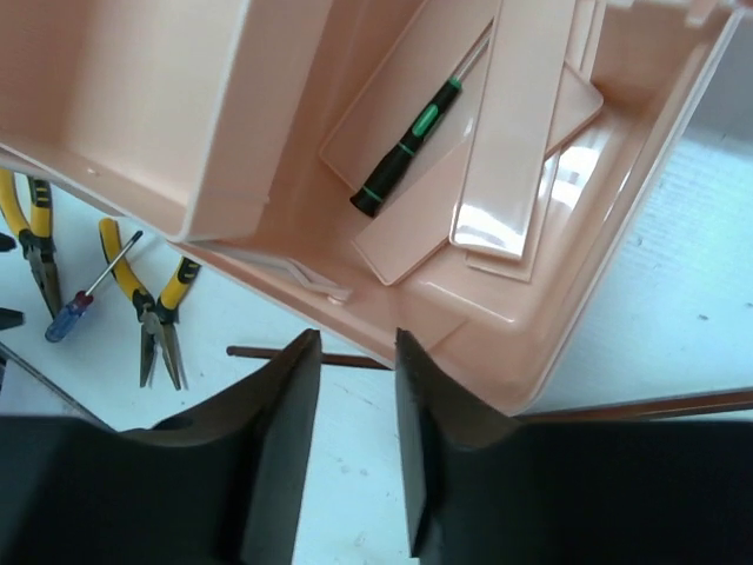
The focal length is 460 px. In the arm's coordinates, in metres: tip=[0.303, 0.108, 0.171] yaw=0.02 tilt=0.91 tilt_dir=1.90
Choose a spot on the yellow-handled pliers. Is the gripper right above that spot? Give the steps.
Yellow-handled pliers: pixel (158, 317)
Going straight down, the gripper lands at: (453, 310)
Error right in the picture ≈ -0.249 m
Error up in the picture ≈ -0.015 m
Picture right, in the arm's axes = (cos(yaw), sin(yaw)) = (cos(0.02), sin(0.02)) = (1.000, 0.020)
Picture up, in the arm's axes = (-sin(yaw), cos(yaw)) = (-0.020, 1.000)
Move = error right × picture right + error up × picture up = -0.249 × (1.000, 0.020) + (-0.015) × (-0.020, 1.000) = (-0.249, -0.020) m
New position = tip + move = (0.303, 0.108) + (-0.249, -0.020) = (0.054, 0.088) m
Distance to move = √((-0.249)² + (-0.020)²) = 0.250 m
Lined up (within 0.02 m)? 0.250 ≥ 0.02, so no
